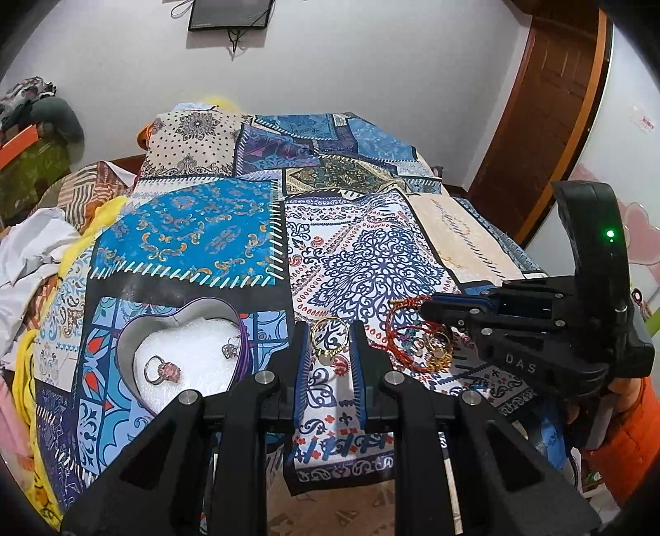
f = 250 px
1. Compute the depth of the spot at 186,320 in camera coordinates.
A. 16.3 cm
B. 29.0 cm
A. 16.3 cm
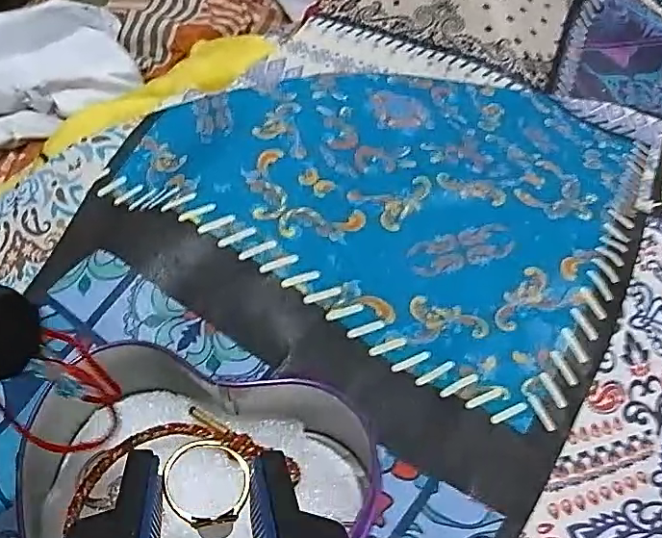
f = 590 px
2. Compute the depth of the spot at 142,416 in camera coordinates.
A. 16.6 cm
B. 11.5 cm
A. 16.6 cm
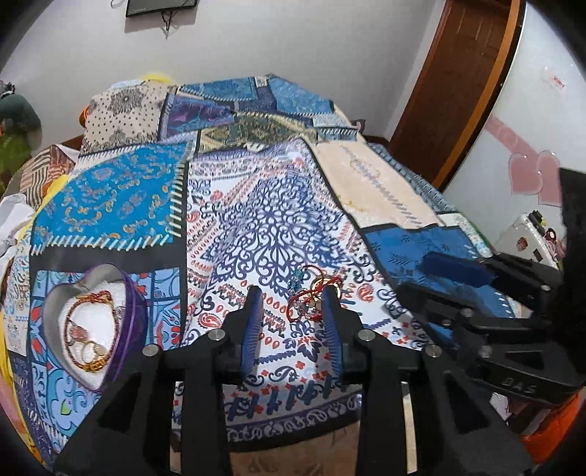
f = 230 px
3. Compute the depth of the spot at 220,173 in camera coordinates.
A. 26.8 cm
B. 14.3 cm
A. 26.8 cm
